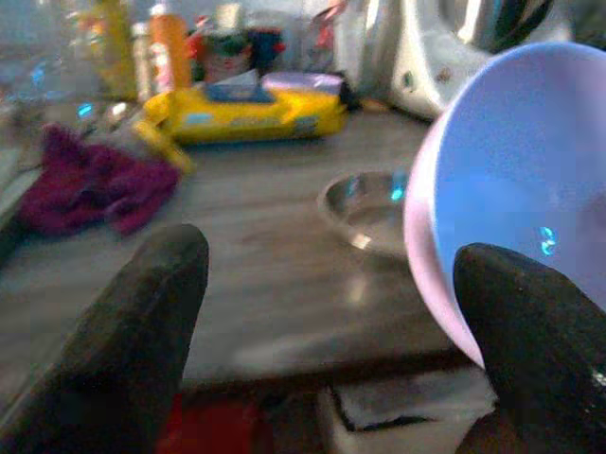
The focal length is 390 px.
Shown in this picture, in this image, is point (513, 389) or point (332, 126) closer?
point (513, 389)

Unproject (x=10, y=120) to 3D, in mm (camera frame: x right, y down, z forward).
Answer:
(-378, -136, 483)

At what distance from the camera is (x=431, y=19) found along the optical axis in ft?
2.094

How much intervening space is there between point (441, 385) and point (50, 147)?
2.429 feet

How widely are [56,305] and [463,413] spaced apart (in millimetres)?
735

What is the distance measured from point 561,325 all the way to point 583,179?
158 mm

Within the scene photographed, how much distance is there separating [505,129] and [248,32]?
653 millimetres

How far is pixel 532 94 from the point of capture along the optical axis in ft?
0.558

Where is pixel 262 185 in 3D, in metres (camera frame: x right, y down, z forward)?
(-0.049, -0.045, 0.412)

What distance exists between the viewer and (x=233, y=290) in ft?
0.861

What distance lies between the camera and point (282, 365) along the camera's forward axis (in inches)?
8.58

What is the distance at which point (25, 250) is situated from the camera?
0.285 meters

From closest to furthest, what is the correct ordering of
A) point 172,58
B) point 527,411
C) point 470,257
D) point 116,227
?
point 527,411 → point 470,257 → point 116,227 → point 172,58

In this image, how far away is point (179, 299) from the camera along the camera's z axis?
7.8 centimetres

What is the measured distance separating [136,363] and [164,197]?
32.1cm

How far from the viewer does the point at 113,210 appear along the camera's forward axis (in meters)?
0.322

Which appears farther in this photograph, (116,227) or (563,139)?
(116,227)

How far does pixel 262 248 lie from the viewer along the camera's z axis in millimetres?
309

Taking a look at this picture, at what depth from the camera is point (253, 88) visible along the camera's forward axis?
55.5cm

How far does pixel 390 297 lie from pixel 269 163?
0.263 meters

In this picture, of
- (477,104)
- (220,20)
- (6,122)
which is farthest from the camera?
(220,20)

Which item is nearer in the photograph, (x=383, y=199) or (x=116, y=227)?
(x=116, y=227)

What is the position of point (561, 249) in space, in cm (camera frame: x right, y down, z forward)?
(12.4, 1.0, 18.6)
